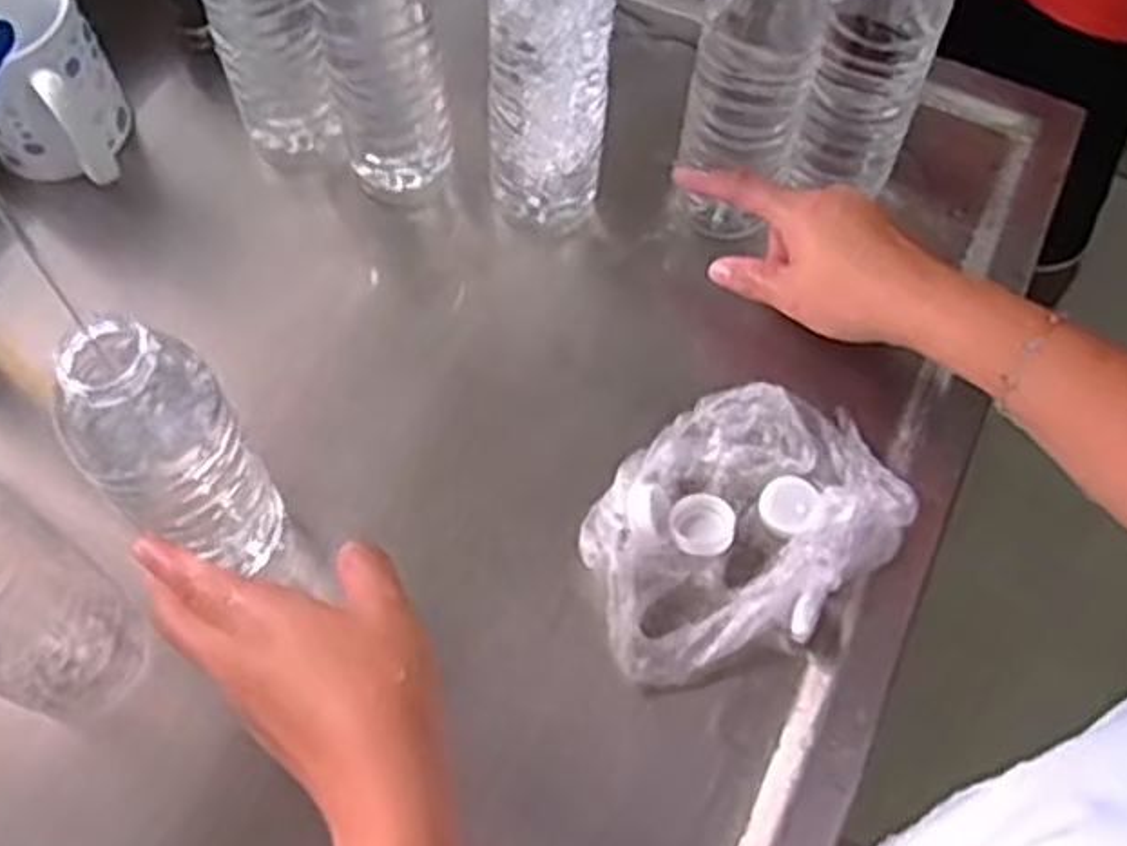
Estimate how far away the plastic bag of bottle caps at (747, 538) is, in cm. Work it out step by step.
Edges: (611, 655), (859, 432)
True span ≈ 16.6 cm
Span in the image = sqrt((859 - 611)^2 + (655 - 432)^2) = 334 px
Focal length ≈ 1120 px
Distance = focal length * true span / span in the image = 1120 * 16.6 / 334 = 55.7 cm
